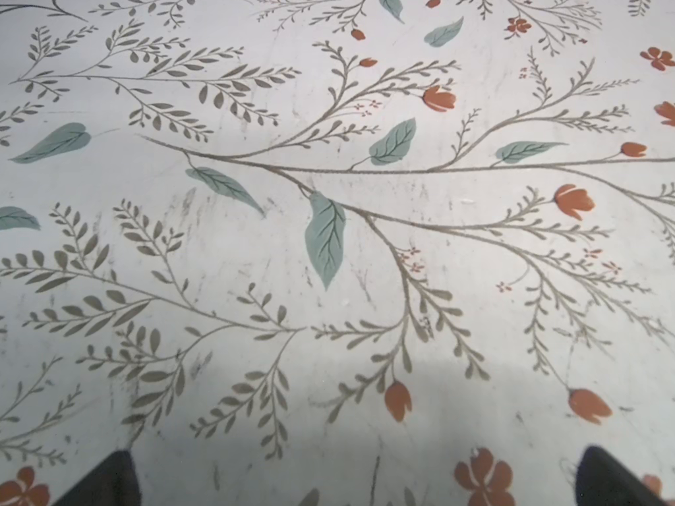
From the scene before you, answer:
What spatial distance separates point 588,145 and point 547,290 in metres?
0.074

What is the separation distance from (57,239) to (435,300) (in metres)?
0.144

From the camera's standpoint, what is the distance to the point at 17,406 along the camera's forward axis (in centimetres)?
14.4

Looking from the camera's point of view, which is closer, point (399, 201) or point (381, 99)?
point (399, 201)

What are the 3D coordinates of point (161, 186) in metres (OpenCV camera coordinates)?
(-0.072, -0.026, 0.186)

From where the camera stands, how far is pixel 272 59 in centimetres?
22.6

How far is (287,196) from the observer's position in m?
0.180

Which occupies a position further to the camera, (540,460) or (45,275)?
(45,275)

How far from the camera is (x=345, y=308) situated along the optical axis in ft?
0.507

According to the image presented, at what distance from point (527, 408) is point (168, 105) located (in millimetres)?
192

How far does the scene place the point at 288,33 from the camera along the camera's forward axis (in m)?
0.238

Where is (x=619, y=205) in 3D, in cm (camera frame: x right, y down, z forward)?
(11.1, -1.8, 17.0)

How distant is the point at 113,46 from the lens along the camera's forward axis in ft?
0.781

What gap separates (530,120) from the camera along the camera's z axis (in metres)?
0.196

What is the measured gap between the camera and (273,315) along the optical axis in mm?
155

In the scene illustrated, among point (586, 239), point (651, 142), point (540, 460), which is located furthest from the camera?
point (651, 142)

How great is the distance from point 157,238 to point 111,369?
47 millimetres

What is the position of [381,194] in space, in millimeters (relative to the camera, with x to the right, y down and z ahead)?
(18, -23, 179)

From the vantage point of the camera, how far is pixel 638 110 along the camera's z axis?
19.5 centimetres

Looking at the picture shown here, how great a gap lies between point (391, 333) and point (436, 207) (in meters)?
0.053

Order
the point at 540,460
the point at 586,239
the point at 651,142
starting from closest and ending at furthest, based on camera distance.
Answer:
1. the point at 540,460
2. the point at 586,239
3. the point at 651,142

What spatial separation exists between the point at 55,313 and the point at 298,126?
116mm

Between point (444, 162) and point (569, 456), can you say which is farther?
point (444, 162)
